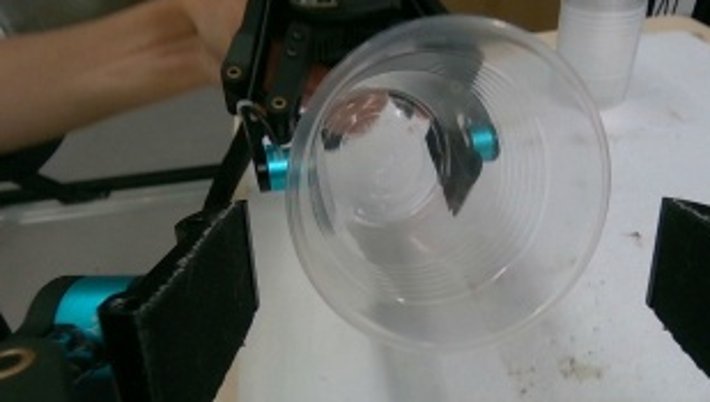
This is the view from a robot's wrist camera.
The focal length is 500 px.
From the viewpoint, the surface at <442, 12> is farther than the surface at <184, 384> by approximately 15.0 cm.
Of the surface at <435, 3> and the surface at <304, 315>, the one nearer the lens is the surface at <435, 3>.
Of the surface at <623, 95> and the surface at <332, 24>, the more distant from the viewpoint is the surface at <623, 95>.
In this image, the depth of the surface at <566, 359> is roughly 25.2 cm.
